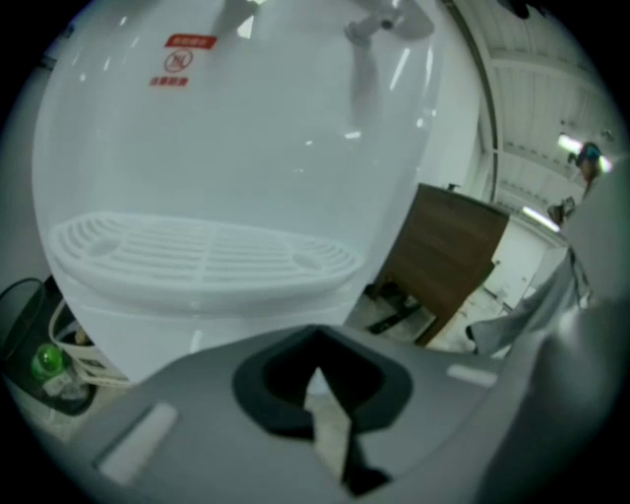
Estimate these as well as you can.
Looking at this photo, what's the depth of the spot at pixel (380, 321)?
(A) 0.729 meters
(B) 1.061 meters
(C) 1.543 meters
(A)
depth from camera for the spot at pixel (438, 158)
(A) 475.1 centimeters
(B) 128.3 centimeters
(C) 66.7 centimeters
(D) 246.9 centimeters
(C)
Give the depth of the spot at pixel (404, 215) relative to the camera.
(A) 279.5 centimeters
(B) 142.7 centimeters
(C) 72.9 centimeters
(C)
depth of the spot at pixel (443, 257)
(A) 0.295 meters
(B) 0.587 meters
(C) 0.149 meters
(B)
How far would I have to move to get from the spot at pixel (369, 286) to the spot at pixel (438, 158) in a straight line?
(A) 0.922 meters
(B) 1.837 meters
(A)
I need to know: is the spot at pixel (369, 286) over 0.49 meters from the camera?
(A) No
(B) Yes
(B)
